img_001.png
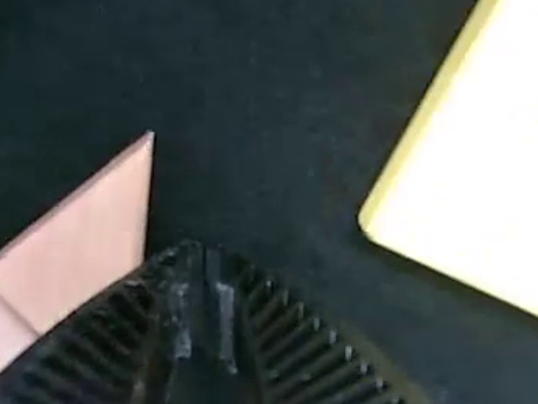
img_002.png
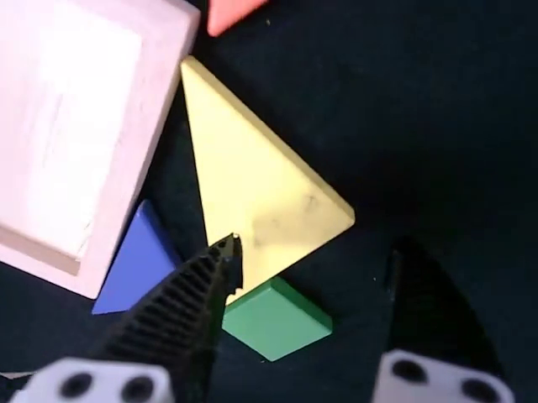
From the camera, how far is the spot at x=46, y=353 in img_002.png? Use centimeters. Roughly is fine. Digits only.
20
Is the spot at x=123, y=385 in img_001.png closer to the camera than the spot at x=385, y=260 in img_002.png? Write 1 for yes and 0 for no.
1
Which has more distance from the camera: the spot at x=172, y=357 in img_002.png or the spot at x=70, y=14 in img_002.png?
spot at x=70, y=14 in img_002.png
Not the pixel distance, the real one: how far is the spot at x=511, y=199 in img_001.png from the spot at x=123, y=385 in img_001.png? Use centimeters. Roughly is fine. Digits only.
8
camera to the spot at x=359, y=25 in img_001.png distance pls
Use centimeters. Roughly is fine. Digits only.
12
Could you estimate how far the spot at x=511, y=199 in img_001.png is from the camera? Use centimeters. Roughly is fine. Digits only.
13
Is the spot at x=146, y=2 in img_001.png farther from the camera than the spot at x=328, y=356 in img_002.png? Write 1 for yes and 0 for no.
0
